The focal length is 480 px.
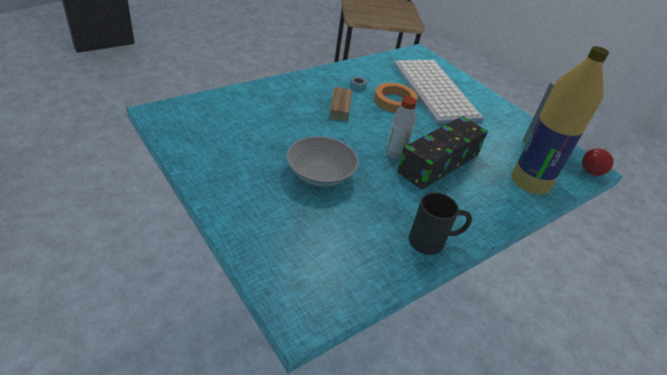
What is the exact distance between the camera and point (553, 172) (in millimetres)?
989

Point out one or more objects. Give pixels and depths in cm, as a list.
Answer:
- keyboard (437, 91): 127.2 cm
- bottle (561, 124): 91.7 cm
- mug (435, 228): 81.6 cm
- nut (358, 84): 123.9 cm

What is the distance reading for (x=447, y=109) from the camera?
1.211m

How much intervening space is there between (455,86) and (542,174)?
1.337 feet

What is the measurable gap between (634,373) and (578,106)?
4.306 ft

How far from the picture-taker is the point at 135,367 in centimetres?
150.4

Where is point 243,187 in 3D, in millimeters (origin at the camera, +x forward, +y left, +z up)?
(931, 174, 1)

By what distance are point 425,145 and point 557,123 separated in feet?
0.829

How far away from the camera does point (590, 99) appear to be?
2.869ft

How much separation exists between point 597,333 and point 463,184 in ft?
3.974

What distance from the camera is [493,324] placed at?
178.9 centimetres

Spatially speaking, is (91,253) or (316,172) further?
(91,253)

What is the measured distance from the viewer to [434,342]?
1702 mm

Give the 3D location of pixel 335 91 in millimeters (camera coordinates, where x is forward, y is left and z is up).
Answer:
(1190, -5, 238)

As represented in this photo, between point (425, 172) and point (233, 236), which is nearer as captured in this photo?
point (233, 236)

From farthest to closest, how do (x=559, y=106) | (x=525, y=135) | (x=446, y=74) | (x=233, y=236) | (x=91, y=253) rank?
(x=91, y=253), (x=446, y=74), (x=525, y=135), (x=559, y=106), (x=233, y=236)

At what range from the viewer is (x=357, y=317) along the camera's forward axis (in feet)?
2.448

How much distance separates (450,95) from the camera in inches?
49.92
